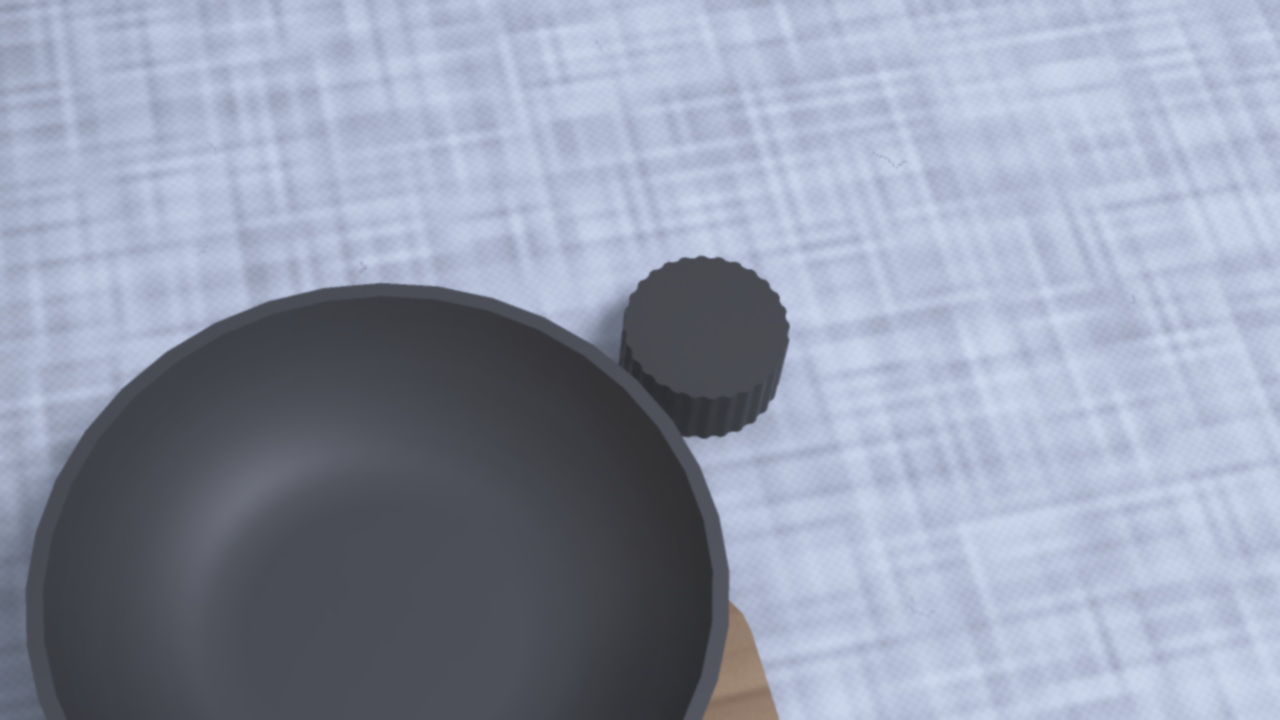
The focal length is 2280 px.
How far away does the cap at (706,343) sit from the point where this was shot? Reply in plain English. It's 44.7 cm away.
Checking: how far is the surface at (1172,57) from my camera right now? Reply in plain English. It's 51.3 cm away.
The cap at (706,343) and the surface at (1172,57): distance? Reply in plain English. Best guess: 14.1 cm.
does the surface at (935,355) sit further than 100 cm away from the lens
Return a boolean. false
